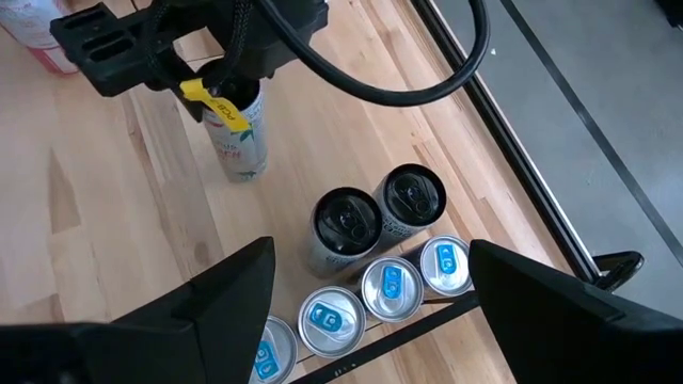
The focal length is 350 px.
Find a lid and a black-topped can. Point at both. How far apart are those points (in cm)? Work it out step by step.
Lid: pixel (392, 288), depth ≈ 27.8 cm
Black-topped can: pixel (409, 193), depth ≈ 28.7 cm
Difference across the image ≈ 7.8 cm
Depth difference = 28.7 - 27.8 = 0.9 cm
Total distance = sqrt(difference across the image^2 + depth difference^2) = sqrt(7.8^2 + 0.9^2) = 7.9 cm
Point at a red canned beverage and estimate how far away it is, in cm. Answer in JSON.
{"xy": [27, 28], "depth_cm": 39.3}
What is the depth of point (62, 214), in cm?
41.4
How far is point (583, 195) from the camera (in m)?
1.624
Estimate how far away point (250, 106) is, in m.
0.291
